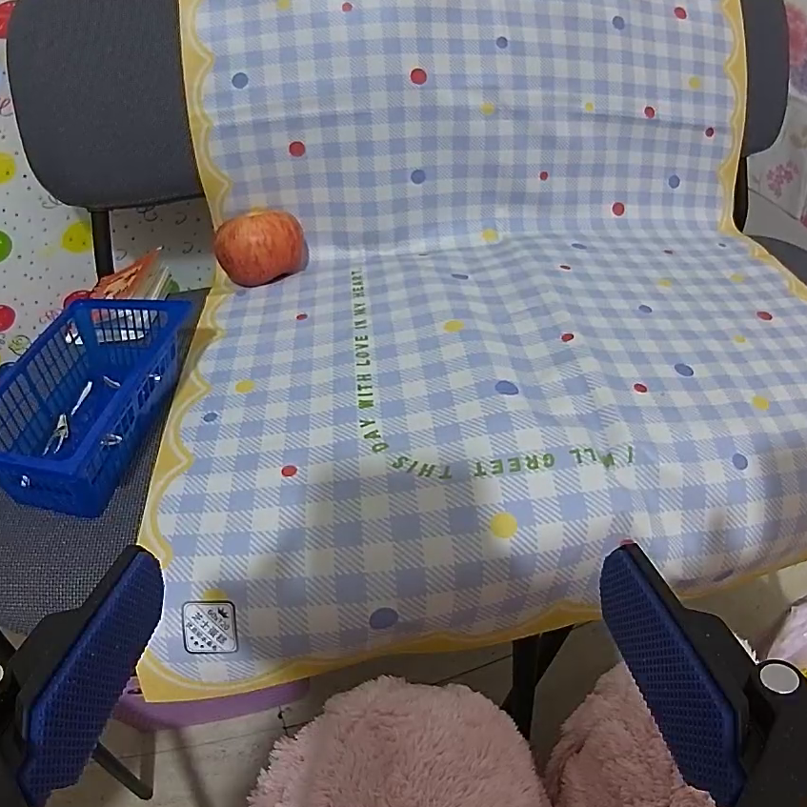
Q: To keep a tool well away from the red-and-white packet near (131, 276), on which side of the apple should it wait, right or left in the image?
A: Right.
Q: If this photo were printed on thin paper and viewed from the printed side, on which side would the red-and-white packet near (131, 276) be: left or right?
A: Left.
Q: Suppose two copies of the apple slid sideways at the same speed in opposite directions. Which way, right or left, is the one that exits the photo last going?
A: Right.
